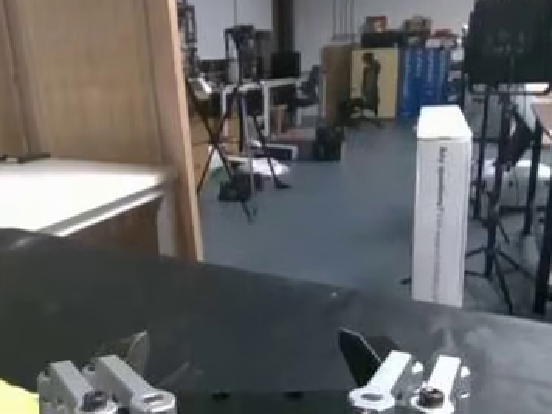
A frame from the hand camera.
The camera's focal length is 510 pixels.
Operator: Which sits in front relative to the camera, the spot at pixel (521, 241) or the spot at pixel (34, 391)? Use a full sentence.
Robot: Weighing the spot at pixel (521, 241) against the spot at pixel (34, 391) for camera distance, the nearer is the spot at pixel (34, 391).
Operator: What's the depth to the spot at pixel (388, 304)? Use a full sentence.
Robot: Looking through the camera, the spot at pixel (388, 304) is about 60 centimetres away.
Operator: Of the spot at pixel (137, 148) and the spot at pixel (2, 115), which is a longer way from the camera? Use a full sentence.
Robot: Of the two, the spot at pixel (137, 148) and the spot at pixel (2, 115), the farther is the spot at pixel (2, 115).
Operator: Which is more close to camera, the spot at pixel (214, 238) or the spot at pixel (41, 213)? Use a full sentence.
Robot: Comparing the spot at pixel (214, 238) with the spot at pixel (41, 213), the nearer to the camera is the spot at pixel (41, 213).
